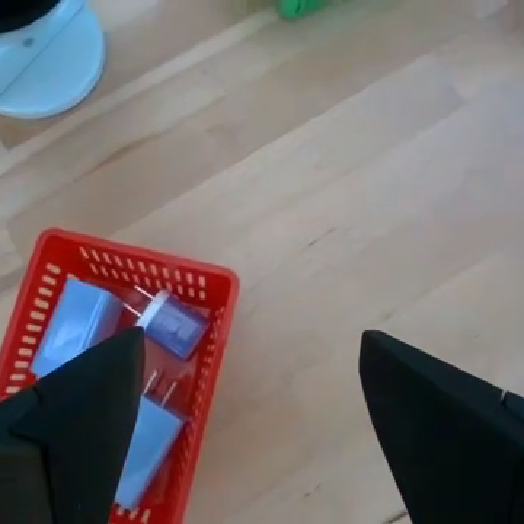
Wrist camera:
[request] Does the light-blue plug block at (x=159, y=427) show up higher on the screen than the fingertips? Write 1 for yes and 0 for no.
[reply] 0
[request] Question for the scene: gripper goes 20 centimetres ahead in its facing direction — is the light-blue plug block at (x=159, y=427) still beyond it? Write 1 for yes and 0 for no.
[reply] 0
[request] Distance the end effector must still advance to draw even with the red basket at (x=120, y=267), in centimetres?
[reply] ~16.5 centimetres
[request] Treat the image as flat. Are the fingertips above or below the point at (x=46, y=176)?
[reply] below
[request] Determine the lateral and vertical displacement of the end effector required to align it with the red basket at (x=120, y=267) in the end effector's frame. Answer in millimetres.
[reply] 62 millimetres left, then 40 millimetres down
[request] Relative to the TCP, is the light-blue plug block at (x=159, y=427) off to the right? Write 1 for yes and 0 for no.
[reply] 0
